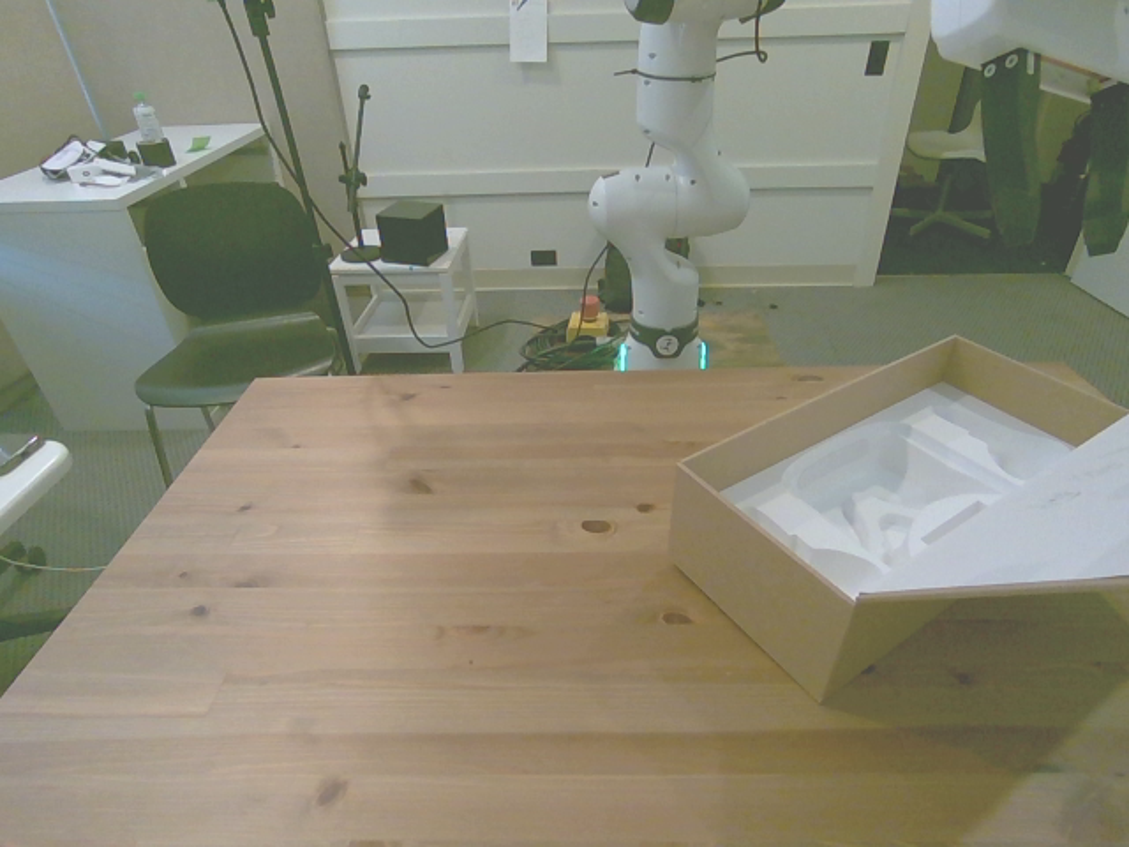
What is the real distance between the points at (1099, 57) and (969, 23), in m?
0.10
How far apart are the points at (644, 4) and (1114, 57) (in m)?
0.54
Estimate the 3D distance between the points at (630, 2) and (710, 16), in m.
0.10
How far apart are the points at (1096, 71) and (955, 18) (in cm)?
10.4
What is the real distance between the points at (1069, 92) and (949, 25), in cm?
12.1
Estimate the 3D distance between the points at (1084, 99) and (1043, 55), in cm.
8.7
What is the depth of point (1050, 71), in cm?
41.9
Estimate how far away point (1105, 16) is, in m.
0.40
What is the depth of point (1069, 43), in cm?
38.4
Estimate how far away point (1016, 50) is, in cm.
37.9
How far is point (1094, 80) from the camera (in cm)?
43.1
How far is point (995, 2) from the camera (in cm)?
35.7
